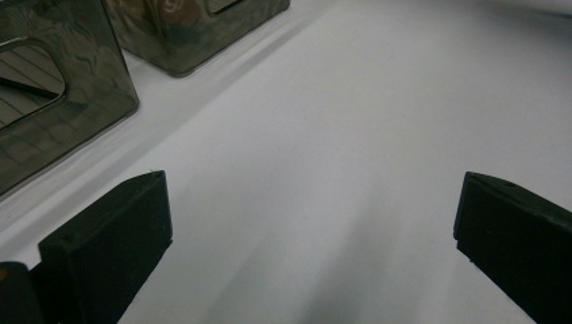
Q: In three-dimensional space, how far apart are the point at 128,80 and the point at 118,142?
A: The point at 128,80 and the point at 118,142 sit about 3.7 cm from each other.
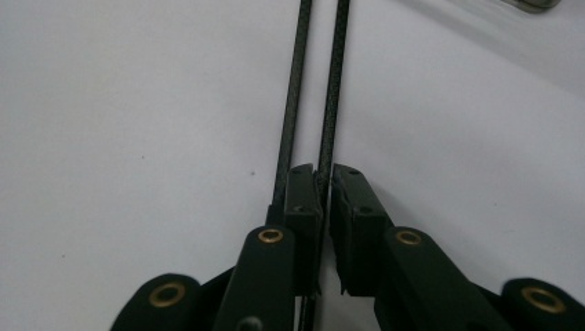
Q: In three-dimensional space, how far apart are the point at 127,244 and the point at 123,105?
A: The point at 127,244 and the point at 123,105 sit about 6.2 cm from each other.
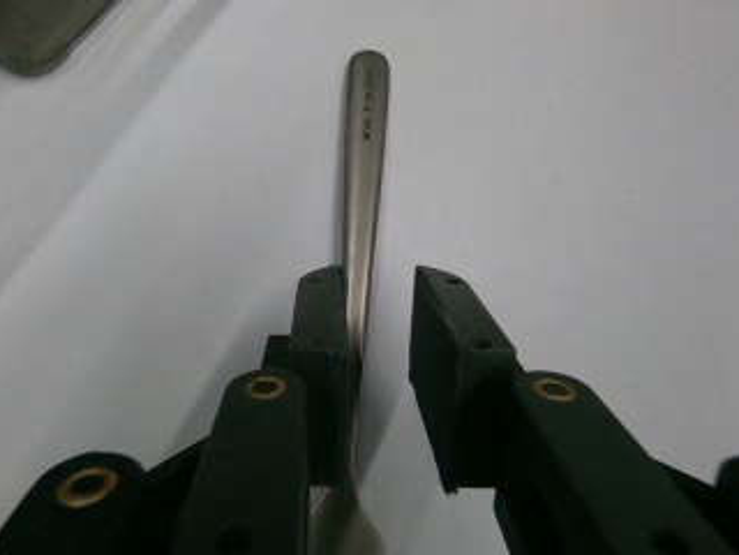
Q: In three-dimensional space, how far apart are the point at 1,475 and the point at 560,42?
A: The point at 1,475 and the point at 560,42 sit about 20.7 cm from each other.
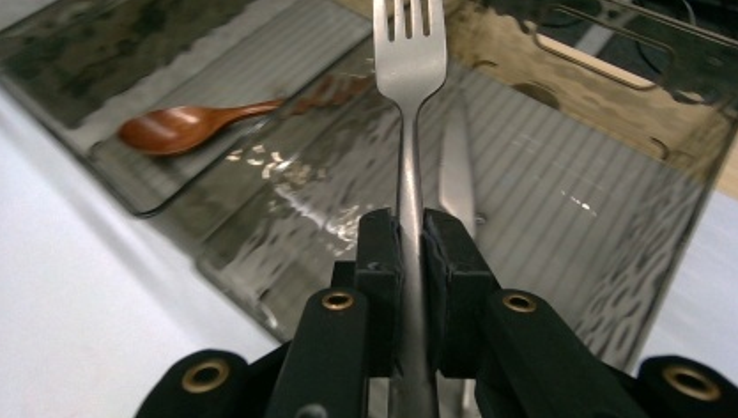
Q: In three-dimensional space, how far apart are the point at 103,305 and the point at 671,232?
A: The point at 103,305 and the point at 671,232 sit about 29.8 cm from each other.
